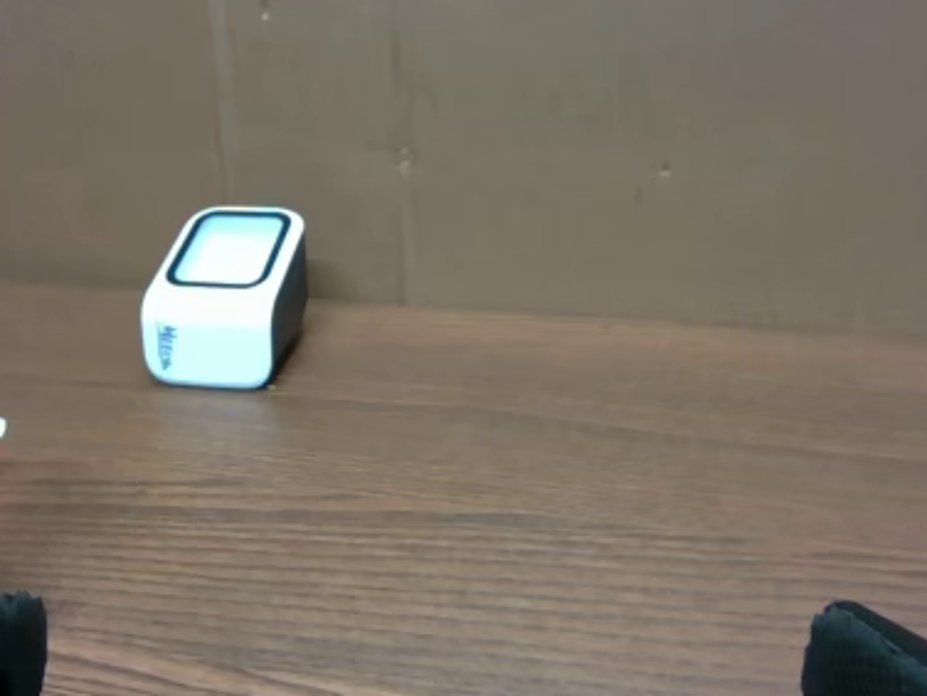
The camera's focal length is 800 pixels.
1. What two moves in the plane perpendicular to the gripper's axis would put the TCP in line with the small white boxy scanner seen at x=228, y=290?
You'd move 0.132 m to the left and 0.113 m down.
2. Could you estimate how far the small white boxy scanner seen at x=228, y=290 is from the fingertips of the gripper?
My estimate: 0.449 m.
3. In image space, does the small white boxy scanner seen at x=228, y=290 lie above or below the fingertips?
In the photo, the small white boxy scanner seen at x=228, y=290 is above the fingertips.
